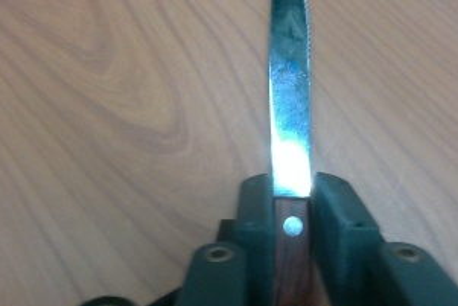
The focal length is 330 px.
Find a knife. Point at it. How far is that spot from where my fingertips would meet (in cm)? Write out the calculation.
Where the fingertips would meet: at (287, 207), depth ≈ 11.2 cm
Knife: at (289, 64), depth ≈ 10.5 cm
Ahead = object depth − fingertip depth = 10.5 − 11.2 = -0.7 cm
Right of the fingertips ≈ 0.0 cm
Down from the fingertips ≈ -4.6 cm
Straight-line distance = √(ahead² + right² + down²) = √((-0.7)² + 0.0² + (-4.6)²) = 4.7 cm
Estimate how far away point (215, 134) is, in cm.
12.2
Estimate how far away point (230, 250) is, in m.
0.07
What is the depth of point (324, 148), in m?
0.12
